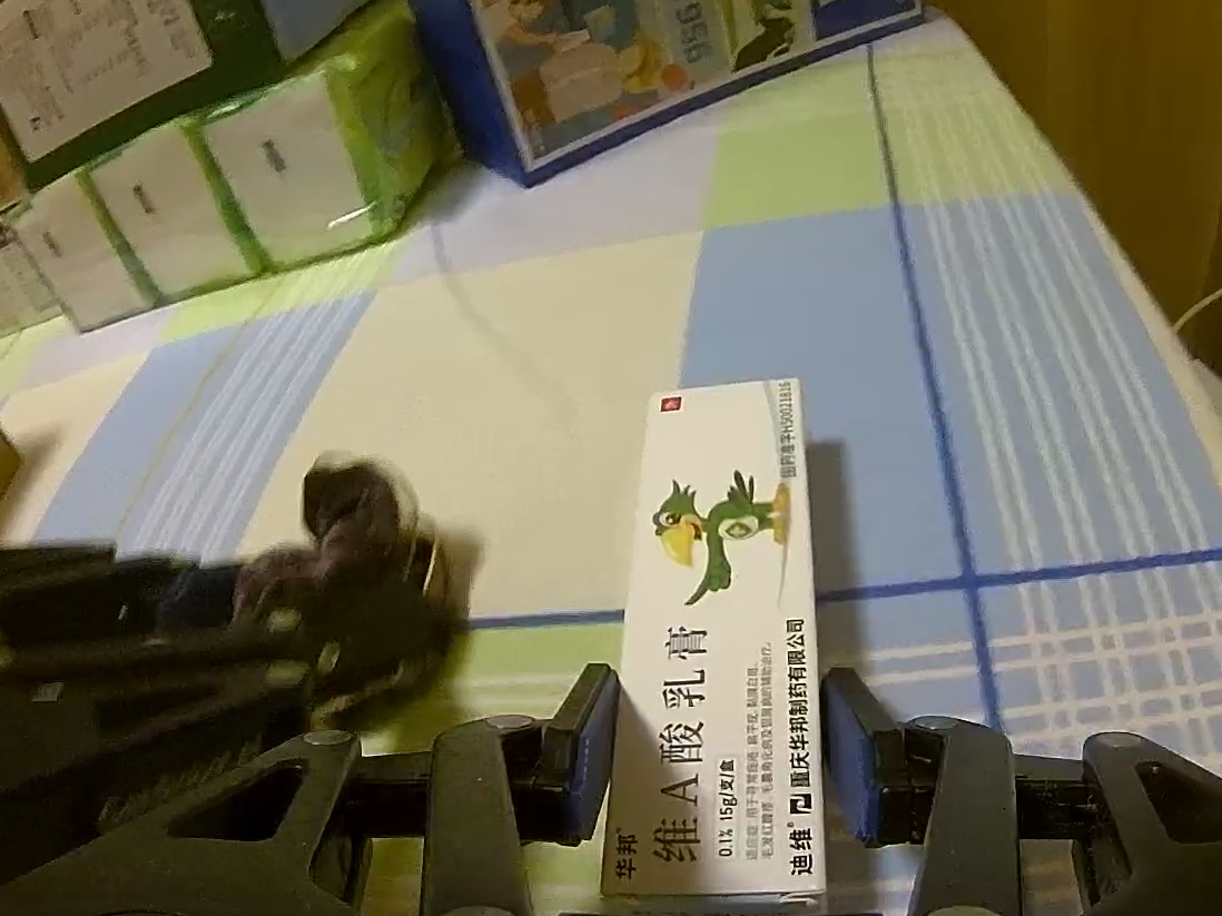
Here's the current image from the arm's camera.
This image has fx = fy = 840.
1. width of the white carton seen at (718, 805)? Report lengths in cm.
Approx. 3.2 centimetres
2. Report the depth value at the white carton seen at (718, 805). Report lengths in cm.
Approx. 12.2 centimetres
